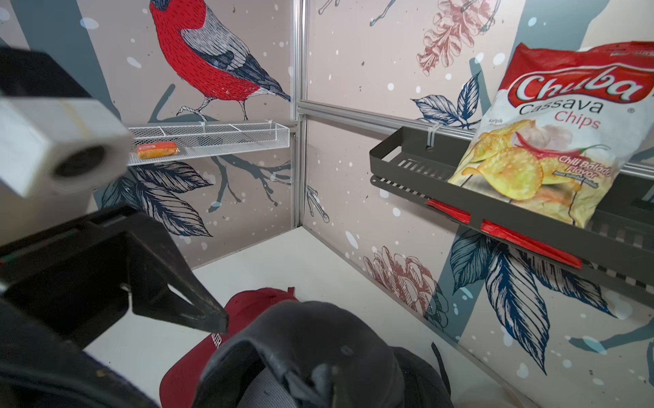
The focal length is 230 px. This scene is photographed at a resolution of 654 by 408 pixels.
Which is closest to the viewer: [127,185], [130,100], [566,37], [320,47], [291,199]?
[566,37]

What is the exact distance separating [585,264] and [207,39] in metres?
0.790

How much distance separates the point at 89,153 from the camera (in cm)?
9.4

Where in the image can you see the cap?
(318, 353)

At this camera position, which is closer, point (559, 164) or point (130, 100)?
point (559, 164)

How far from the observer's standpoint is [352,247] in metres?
0.771

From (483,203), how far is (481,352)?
0.413m

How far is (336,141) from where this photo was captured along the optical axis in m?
0.715

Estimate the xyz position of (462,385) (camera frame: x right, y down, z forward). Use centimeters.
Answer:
(26.6, 34.1, 45.5)

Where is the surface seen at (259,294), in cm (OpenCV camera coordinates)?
(-14.0, 17.8, 46.7)

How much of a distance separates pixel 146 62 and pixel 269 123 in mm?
304

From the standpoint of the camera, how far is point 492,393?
17.50 inches

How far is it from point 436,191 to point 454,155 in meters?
0.124

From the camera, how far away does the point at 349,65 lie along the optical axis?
2.008ft

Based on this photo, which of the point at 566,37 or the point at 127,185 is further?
the point at 127,185

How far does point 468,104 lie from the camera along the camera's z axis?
0.446m

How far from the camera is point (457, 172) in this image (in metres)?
0.360

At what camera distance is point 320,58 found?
26.52 inches
